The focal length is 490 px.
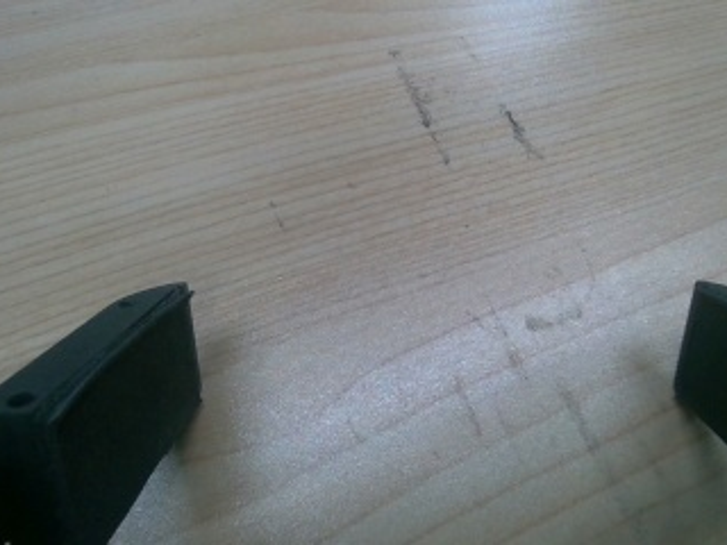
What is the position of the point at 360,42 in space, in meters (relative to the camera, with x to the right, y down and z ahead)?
(-0.001, -0.066, 0.139)

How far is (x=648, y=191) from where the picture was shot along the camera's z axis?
114 mm

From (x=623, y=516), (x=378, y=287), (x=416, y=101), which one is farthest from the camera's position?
(x=416, y=101)

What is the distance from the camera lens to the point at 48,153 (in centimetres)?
12.6

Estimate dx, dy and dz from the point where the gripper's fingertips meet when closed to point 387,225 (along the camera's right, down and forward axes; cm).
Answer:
(-1.0, -1.7, 0.1)

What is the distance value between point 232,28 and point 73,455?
0.126 meters

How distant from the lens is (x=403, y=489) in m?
0.089

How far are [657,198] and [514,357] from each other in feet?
0.179

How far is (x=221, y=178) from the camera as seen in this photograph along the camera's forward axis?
0.120 m

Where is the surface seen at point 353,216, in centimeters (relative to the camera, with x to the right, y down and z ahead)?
(-0.2, -1.3, 11.4)

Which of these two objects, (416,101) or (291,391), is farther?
(416,101)

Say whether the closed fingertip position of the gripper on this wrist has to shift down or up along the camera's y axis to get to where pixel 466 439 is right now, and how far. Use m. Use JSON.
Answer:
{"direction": "down", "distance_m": 0.025}

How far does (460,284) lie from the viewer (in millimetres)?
106

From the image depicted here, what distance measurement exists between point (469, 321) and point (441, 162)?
4.1 centimetres

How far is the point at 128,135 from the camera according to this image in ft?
0.418

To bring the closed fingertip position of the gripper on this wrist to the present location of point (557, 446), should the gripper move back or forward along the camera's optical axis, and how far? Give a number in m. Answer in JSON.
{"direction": "back", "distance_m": 0.021}

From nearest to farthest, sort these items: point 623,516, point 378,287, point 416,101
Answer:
point 623,516
point 378,287
point 416,101

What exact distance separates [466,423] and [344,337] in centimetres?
3.0

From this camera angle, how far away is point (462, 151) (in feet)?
0.398

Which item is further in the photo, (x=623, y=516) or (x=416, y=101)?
(x=416, y=101)

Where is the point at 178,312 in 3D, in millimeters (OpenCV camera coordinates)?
(-29, 6, 79)

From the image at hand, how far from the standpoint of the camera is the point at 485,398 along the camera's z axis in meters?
0.095

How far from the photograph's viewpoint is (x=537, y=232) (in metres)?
0.110

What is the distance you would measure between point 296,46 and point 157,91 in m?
0.040

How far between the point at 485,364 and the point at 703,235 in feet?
0.198

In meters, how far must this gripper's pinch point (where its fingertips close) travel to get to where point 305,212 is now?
0.035
